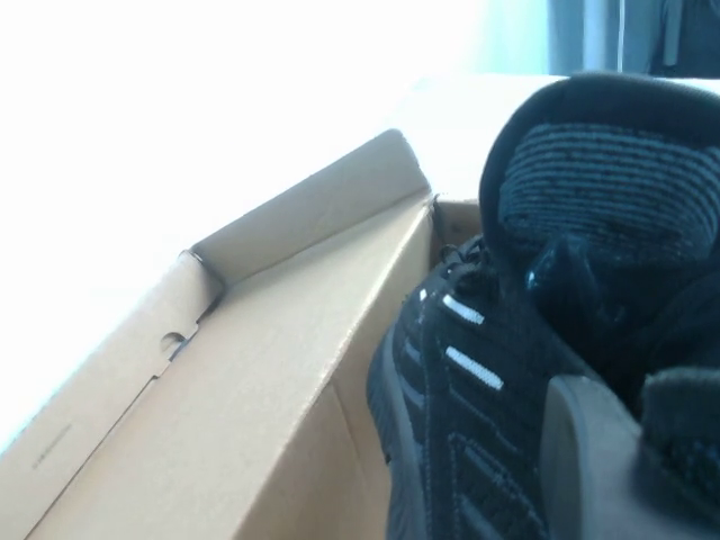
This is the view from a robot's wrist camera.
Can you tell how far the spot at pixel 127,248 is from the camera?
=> 44.4cm
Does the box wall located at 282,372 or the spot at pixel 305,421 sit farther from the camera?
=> the box wall located at 282,372
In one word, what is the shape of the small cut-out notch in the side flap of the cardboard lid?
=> Semicircular
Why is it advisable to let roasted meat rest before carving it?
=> Resting helps the meat retain its juices when it is sliced.
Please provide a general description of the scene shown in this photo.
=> A dark shoe with short white stripes on its side sits at an open cardboard box, whose lid is folded back to the left. The background is very bright and washed out on the left, with bluish and dark vertical shapes at the upper right.
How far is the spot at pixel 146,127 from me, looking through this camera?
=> 44.8cm
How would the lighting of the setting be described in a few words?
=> Very bright, with an overexposed background
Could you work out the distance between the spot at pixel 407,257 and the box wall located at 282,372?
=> 8.5cm
